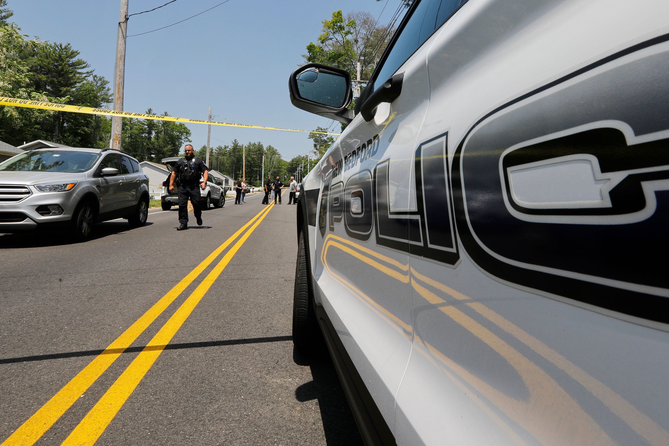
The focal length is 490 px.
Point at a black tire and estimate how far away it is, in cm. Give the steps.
Location: (304, 305)
Opposite edges: (300, 233), (307, 355)
Size in the image = √((307 - 300)² + (355 - 233)²) = 122 px
Actual size ≈ 72.0 cm
Distance from the camera = focal length × actual size / size in the image = 490 × 72.0 / 122 = 289.2 cm
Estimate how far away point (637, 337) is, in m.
1.53
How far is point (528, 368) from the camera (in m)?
1.63
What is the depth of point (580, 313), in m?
1.57
